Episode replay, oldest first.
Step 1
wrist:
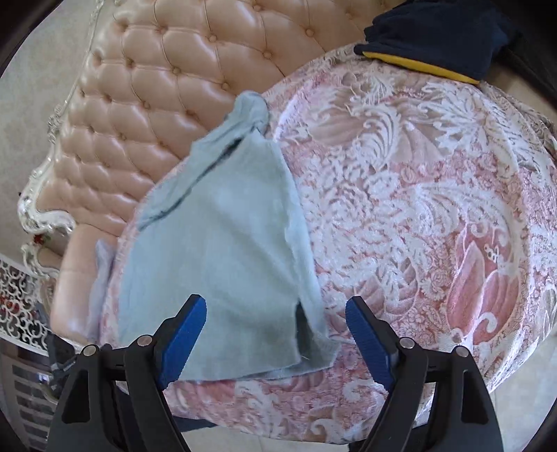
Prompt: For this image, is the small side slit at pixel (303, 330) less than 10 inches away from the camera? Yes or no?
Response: Yes

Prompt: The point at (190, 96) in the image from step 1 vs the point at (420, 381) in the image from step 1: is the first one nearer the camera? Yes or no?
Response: No

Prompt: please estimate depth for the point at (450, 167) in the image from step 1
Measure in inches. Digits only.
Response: 4.1

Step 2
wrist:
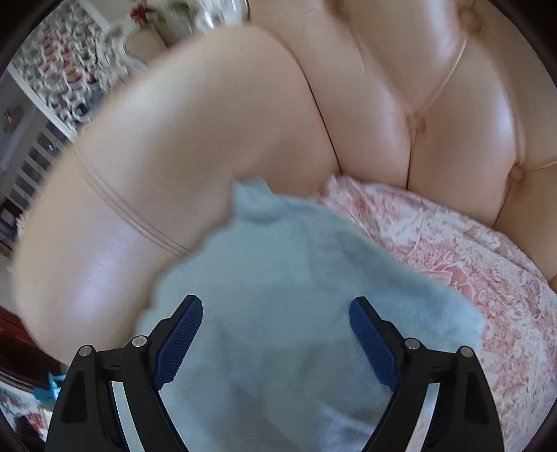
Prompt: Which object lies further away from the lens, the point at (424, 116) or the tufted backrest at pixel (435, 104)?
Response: point at (424, 116)

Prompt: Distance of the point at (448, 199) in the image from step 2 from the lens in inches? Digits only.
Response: 7.5

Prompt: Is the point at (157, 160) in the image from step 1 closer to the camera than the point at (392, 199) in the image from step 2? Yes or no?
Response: No

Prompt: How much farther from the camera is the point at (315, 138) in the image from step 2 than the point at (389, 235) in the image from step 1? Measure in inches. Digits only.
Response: 5.1

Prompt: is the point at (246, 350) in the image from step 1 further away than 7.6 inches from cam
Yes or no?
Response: No

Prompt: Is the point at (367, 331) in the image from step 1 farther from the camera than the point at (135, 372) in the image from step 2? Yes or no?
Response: Yes

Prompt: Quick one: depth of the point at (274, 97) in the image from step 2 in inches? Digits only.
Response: 8.0

